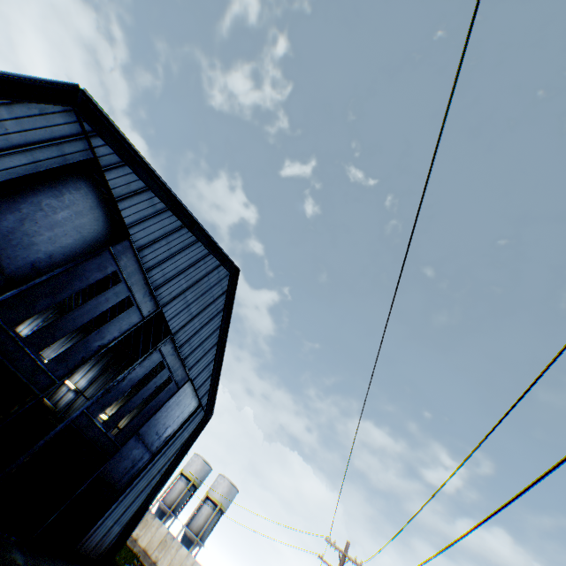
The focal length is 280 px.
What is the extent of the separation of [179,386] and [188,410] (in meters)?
3.35

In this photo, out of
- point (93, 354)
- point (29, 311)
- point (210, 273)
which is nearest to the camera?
point (29, 311)

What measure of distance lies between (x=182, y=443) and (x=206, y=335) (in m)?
9.34

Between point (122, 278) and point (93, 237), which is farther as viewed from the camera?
point (122, 278)

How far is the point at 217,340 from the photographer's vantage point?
2181cm

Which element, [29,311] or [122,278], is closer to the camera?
[29,311]

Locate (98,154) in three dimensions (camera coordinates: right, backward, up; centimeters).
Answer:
(-723, -1110, 505)

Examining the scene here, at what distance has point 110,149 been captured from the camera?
1138 cm

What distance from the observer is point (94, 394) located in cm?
2703

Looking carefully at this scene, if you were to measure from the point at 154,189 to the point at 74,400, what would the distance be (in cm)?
2487

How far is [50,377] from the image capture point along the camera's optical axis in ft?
39.7

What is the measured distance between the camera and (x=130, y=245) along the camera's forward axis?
13250mm

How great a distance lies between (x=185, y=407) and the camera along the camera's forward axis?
21094 mm

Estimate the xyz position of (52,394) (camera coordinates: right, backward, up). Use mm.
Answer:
(-22705, -27891, -11026)

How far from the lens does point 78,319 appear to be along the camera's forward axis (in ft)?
40.4

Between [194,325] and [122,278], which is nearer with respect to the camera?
[122,278]

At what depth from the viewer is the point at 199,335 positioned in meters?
19.8

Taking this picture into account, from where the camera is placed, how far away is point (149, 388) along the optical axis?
1716cm

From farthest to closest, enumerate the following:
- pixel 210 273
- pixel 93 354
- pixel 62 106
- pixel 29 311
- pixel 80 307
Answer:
pixel 210 273
pixel 93 354
pixel 80 307
pixel 29 311
pixel 62 106

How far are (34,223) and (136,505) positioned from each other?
66.6 feet

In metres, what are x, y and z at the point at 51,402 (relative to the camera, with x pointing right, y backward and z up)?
(-22.34, -27.34, -11.58)

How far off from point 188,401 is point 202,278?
980 cm

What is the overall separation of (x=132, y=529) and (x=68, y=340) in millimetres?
21148
